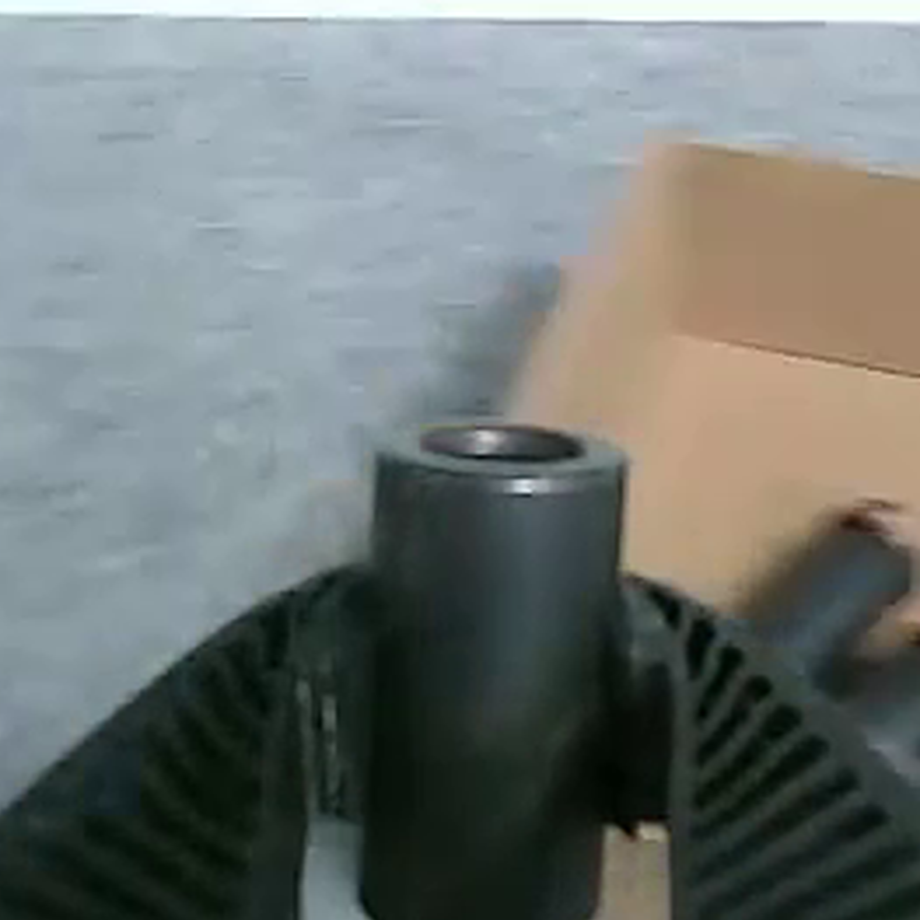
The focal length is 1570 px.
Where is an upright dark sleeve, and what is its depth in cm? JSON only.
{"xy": [494, 694], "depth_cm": 11.5}
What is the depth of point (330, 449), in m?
0.309
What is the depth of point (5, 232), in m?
0.369
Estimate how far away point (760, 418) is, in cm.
31.8
